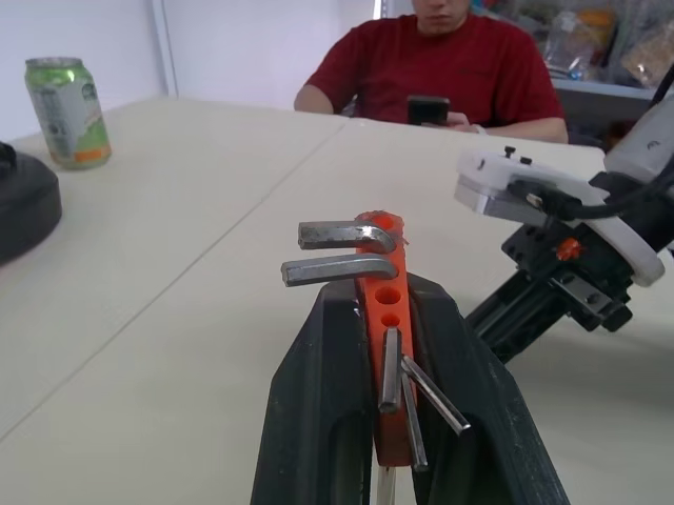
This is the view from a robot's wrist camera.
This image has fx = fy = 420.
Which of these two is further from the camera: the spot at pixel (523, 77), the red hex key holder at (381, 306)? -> the spot at pixel (523, 77)
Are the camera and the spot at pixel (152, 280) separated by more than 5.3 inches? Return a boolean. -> true
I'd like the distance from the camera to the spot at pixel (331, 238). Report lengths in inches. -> 2.9 inches
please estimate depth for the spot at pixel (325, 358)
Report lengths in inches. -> 2.6 inches
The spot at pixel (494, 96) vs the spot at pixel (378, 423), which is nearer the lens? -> the spot at pixel (378, 423)
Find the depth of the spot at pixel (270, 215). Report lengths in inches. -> 15.5 inches
